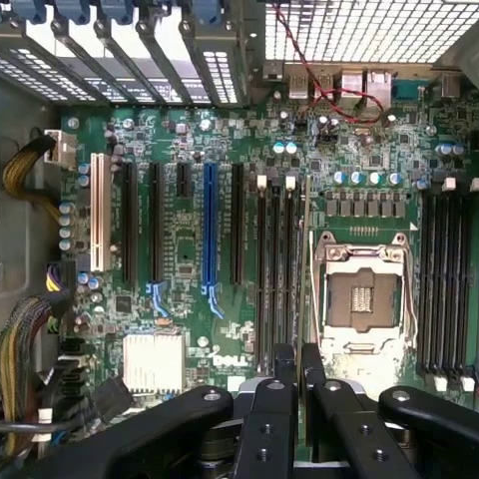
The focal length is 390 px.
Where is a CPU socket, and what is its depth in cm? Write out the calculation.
Position in the image: (361, 295)
Edge pixels: (358, 353), (360, 245)
Apparent span = √((360 - 358)² + (353 - 245)²) = 108 px
Actual span ≈ 8.2 cm
Depth = focal length × actual span / apparent span = 390 × 8.2 / 108 = 29.6 cm
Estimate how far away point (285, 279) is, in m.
0.294
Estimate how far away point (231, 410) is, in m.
0.101
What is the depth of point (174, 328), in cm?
29.8
